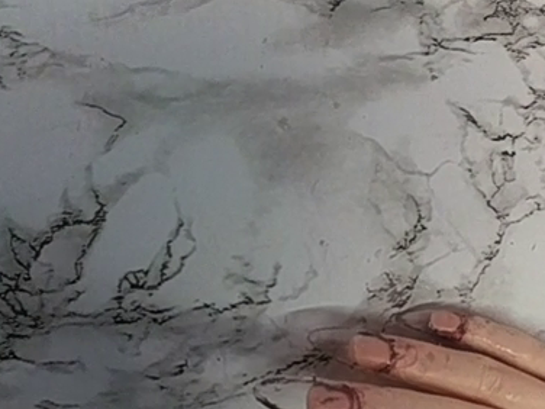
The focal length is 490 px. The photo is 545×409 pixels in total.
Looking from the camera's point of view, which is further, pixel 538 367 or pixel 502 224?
pixel 502 224

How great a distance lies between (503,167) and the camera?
0.170 meters

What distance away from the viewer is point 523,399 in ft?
0.437

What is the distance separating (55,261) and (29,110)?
47 millimetres

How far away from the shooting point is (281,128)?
15.3cm

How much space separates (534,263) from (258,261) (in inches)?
4.19

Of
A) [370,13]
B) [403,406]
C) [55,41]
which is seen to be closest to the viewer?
[403,406]

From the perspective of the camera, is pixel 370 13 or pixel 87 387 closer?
pixel 87 387

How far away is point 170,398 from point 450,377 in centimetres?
8.4

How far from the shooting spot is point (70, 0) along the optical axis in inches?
5.64

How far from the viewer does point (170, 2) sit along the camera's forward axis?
15.0cm

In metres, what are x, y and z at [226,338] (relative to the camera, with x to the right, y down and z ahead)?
(-0.014, 0.040, 0.141)

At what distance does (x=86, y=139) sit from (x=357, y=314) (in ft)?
0.326

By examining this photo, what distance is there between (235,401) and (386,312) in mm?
56

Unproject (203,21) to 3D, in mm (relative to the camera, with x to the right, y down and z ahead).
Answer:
(-23, -60, 152)

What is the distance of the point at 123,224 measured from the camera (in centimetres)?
13.9

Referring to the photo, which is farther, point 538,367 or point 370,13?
point 370,13

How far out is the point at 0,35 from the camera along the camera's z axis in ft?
0.450

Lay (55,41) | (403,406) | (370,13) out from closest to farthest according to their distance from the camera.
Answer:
1. (403,406)
2. (55,41)
3. (370,13)

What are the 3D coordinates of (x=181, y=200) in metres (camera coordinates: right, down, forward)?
(-0.027, -0.001, 0.143)

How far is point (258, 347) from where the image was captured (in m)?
0.143

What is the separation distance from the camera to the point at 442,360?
5.33 inches

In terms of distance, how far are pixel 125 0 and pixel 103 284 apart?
91 mm
